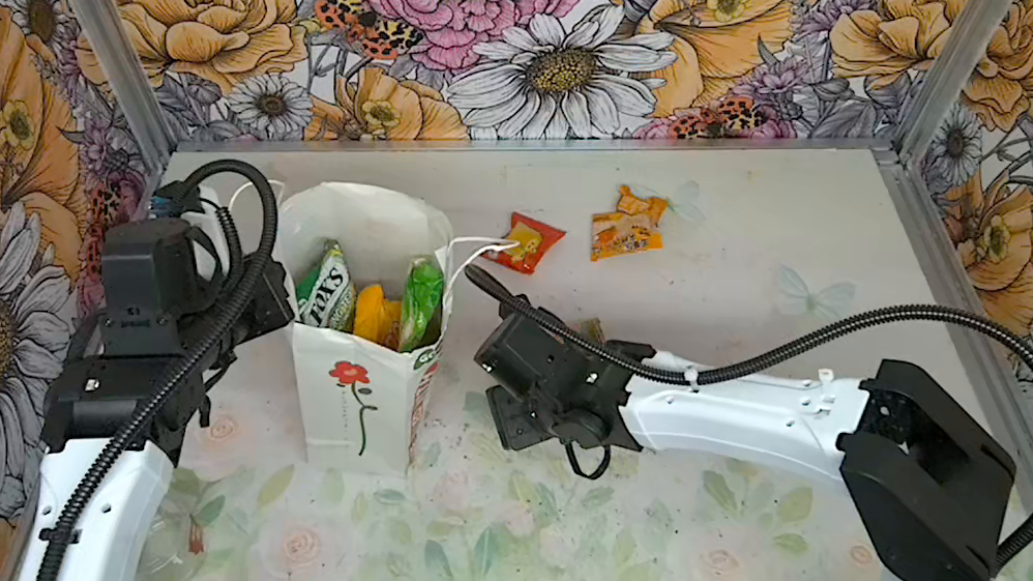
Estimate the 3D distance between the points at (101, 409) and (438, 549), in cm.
46.3
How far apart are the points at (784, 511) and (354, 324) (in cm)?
51.6
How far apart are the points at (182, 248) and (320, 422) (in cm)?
32.5
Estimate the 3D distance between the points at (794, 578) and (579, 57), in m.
0.72
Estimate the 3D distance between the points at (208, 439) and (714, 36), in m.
0.85
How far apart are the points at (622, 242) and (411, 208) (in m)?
0.37
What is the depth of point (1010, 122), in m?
1.05
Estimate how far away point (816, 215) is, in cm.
115.8
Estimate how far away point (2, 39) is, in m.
0.88
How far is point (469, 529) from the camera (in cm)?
86.0
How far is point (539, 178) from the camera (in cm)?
122.0
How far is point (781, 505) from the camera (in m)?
0.88
